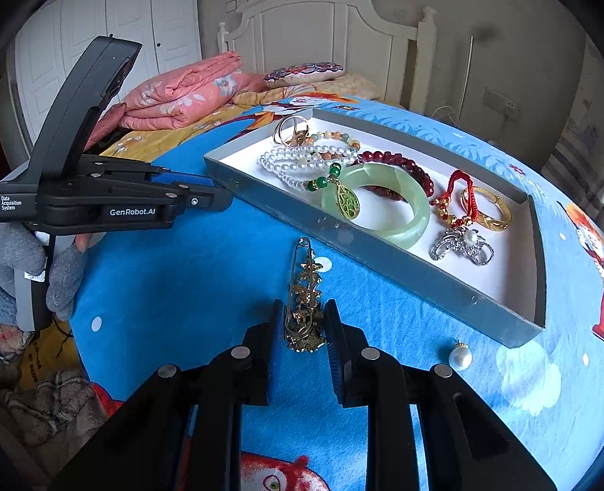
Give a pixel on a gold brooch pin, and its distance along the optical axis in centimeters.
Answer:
(306, 296), 12.8 centimeters

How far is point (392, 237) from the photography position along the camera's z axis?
135 millimetres

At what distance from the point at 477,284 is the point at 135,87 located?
230.7cm

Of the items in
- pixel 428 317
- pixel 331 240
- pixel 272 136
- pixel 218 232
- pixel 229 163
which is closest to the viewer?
pixel 428 317

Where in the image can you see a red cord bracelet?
[454,197]

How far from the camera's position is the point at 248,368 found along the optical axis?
71 millimetres

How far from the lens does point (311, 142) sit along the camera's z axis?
0.248 metres

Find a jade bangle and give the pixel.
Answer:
(382,205)

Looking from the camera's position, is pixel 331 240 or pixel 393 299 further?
pixel 331 240

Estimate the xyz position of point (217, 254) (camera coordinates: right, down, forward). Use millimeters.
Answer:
(-59, 6, 159)

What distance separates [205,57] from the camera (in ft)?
4.981

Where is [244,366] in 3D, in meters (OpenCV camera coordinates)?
(-0.019, 0.040, 0.070)

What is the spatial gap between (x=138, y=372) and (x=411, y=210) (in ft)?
0.744

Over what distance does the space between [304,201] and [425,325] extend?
4.13 inches

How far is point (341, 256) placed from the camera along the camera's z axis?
0.155m

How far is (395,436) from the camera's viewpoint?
1.66 inches

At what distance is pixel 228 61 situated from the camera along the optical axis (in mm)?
910

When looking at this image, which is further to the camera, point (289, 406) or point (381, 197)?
point (381, 197)

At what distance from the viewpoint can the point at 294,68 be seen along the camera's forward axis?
0.827 meters

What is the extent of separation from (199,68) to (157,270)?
1119mm
